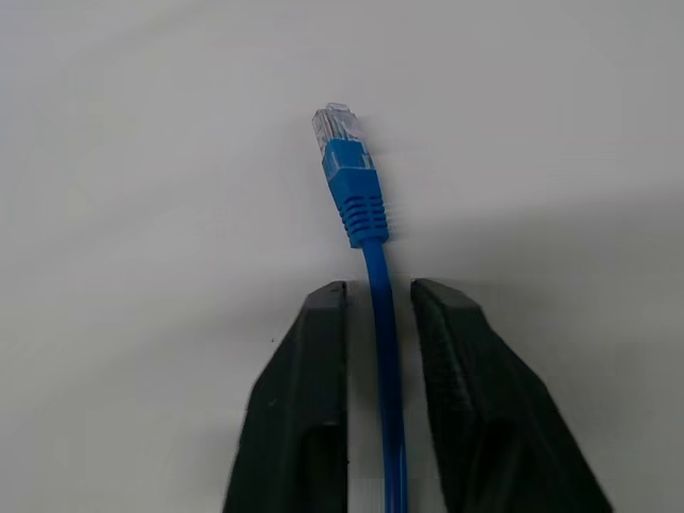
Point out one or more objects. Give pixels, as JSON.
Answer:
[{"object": "blue cable", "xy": [370, 229]}]

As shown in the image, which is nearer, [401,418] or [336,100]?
[401,418]

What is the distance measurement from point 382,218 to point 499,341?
0.041 metres

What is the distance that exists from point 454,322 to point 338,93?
0.078 metres

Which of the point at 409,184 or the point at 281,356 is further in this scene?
the point at 409,184

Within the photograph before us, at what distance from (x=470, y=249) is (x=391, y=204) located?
23 millimetres

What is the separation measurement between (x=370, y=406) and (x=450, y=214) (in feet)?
0.164

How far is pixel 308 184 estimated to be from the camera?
11.3 centimetres

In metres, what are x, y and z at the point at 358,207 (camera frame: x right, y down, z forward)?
(0.005, -0.012, 0.100)

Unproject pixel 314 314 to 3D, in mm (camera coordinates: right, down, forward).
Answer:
(-4, 10, 76)

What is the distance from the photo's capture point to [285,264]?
0.349 feet

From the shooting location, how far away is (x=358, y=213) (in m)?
0.100

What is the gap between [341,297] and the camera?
0.271 ft

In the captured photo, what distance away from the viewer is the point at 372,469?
0.286ft

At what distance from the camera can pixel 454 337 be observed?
71 mm

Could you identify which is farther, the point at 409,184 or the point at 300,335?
the point at 409,184

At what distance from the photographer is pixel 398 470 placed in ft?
0.273

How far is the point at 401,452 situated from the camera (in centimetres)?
8.4
